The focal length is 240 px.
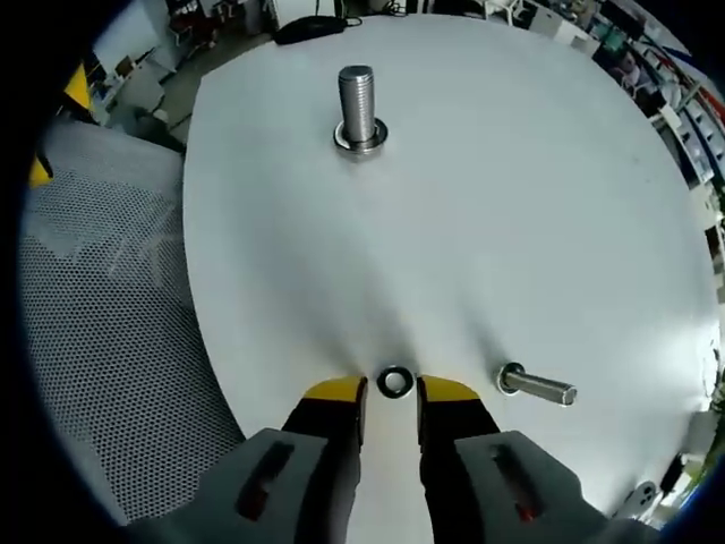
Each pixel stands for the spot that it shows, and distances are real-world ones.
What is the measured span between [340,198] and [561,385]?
0.500 feet

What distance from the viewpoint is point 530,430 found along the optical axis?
0.110 metres

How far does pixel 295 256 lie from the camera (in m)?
0.134

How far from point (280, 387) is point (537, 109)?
1.121 ft

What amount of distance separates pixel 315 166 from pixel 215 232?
0.085m

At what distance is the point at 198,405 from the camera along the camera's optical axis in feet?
0.372

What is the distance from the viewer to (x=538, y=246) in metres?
0.138

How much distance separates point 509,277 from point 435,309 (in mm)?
52

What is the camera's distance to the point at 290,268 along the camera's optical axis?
133mm

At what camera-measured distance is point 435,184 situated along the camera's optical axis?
0.146m

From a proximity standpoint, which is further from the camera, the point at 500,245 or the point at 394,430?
the point at 500,245

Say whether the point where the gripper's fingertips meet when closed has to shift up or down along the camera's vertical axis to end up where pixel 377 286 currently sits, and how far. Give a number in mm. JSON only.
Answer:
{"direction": "up", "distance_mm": 48}

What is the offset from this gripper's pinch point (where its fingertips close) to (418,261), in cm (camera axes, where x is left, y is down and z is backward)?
(-0.9, -6.2, -0.7)

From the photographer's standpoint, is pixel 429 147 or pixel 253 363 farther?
pixel 429 147

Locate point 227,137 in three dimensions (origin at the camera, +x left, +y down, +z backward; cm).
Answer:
(14.1, -12.3, -15.9)

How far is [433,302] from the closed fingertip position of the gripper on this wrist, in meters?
0.043

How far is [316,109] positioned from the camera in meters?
0.164

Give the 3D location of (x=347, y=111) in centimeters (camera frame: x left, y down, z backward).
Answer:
(2.0, -9.1, -11.2)

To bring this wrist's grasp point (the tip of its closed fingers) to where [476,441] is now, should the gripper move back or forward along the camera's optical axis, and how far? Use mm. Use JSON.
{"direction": "back", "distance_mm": 73}

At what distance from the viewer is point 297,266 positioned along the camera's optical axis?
133mm

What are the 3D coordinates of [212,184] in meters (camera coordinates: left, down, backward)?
(0.136, -0.071, -0.147)

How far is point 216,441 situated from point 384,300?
0.531ft

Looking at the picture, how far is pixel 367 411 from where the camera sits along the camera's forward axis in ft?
0.378

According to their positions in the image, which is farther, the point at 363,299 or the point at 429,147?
the point at 429,147

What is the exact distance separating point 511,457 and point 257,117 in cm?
27.1
